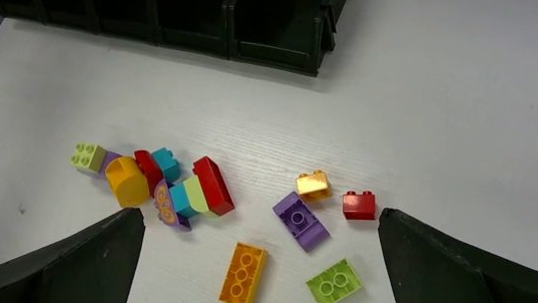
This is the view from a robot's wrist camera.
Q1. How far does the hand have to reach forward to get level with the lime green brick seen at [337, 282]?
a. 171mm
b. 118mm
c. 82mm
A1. c. 82mm

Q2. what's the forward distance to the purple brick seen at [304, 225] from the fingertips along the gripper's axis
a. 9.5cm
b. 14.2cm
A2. b. 14.2cm

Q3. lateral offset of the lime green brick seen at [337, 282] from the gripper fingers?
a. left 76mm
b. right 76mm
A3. b. right 76mm

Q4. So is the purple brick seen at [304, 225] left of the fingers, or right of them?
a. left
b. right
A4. b. right

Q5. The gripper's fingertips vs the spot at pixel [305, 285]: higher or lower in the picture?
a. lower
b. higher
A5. b. higher

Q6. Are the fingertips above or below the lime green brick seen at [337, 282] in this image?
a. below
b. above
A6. b. above

